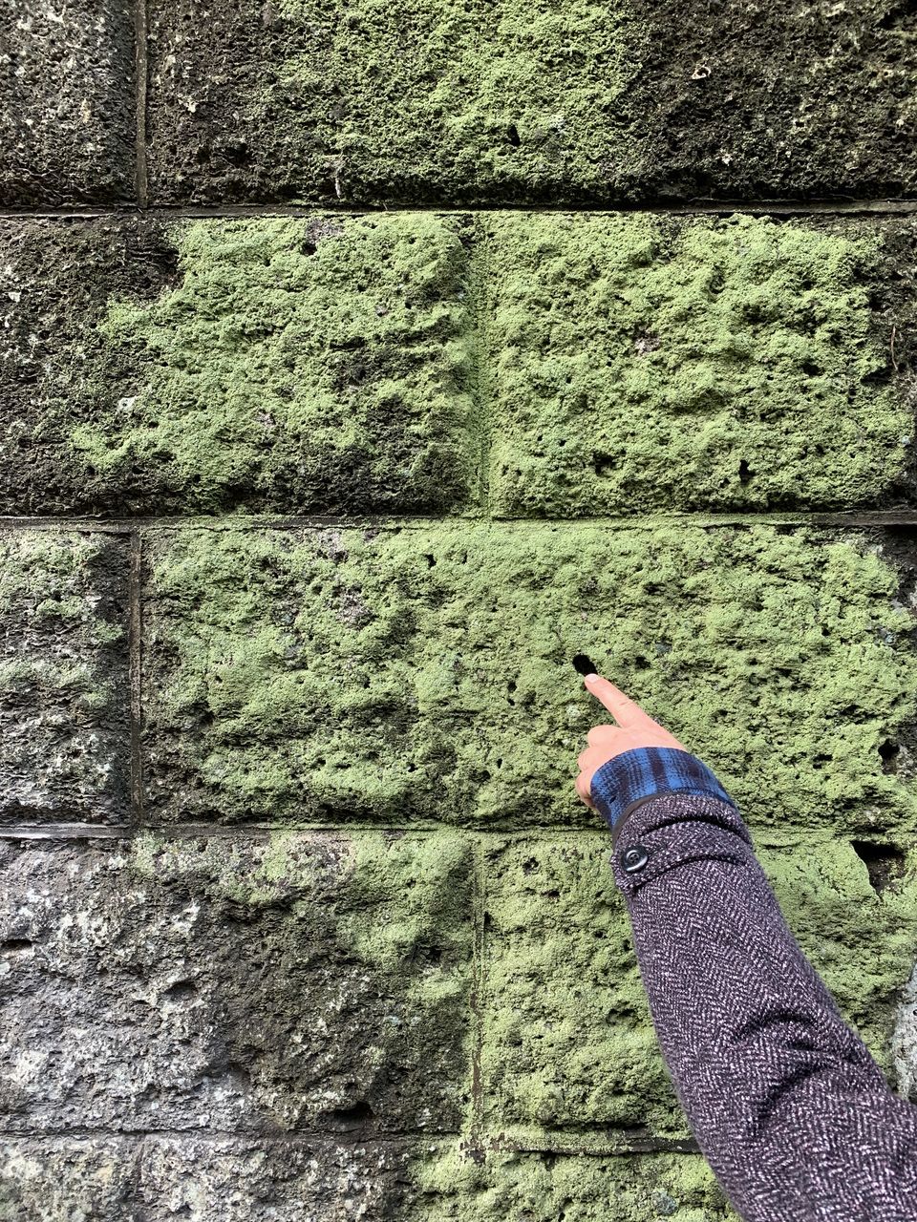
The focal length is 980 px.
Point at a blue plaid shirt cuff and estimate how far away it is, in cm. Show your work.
Position in the image: (650, 780)
Endpoints: (590, 787), (712, 772)
Apparent size = √((712 - 590)² + (787 - 772)²) = 123 px
Actual size ≈ 9.3 cm
Depth = focal length · actual size / apparent size = 980 · 9.3 / 123 = 74.1 cm
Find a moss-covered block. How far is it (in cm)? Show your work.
Position in the image: (565, 1002)
Endpoints: (536, 841), (592, 1142)
Apparent size = √((592 - 536)² + (1142 - 841)²) = 306 px
Actual size ≈ 25.5 cm
Depth = focal length · actual size / apparent size = 980 · 25.5 / 306 = 81.7 cm
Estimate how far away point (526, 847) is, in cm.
83.2
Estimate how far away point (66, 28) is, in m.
0.846
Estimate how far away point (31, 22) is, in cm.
84.8
